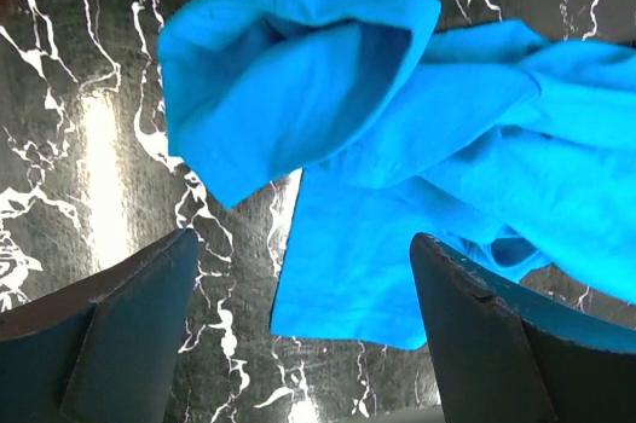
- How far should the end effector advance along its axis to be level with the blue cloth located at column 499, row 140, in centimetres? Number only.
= 7.9
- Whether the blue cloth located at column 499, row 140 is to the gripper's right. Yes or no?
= yes
